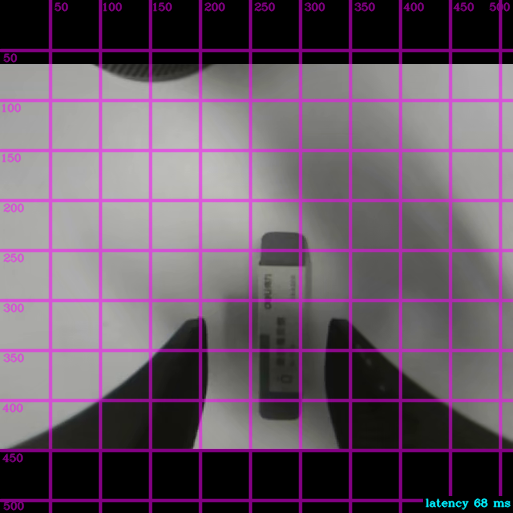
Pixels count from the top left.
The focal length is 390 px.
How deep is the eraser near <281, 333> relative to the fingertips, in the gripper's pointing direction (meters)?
0.014 metres
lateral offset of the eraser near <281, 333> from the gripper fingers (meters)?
0.005 metres right
